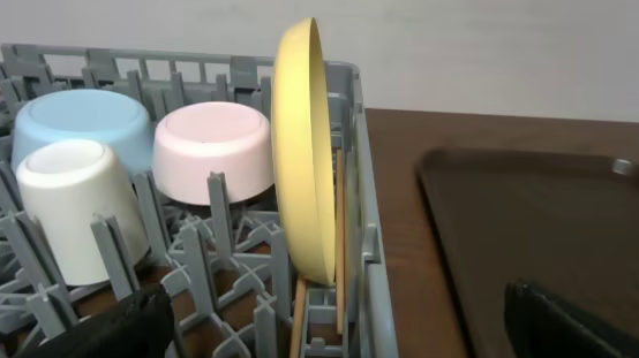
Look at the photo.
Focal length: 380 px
Point [17, 283] has a depth from the camera of 28.7 cm.
Checking point [179, 139] against point [95, 161], the farther from the camera turns out to be point [179, 139].
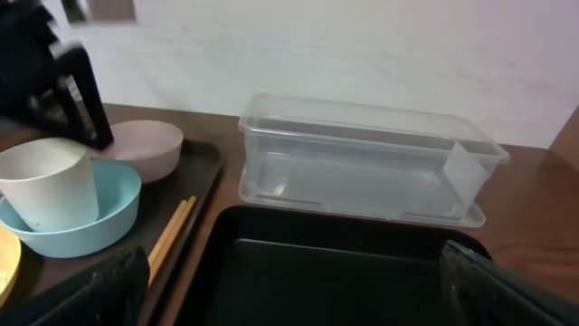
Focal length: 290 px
Point [389, 162] has a depth from the camera of 43.7 cm.
Checking point [525, 146] against point [264, 284], the farther from the camera turns out to be point [525, 146].
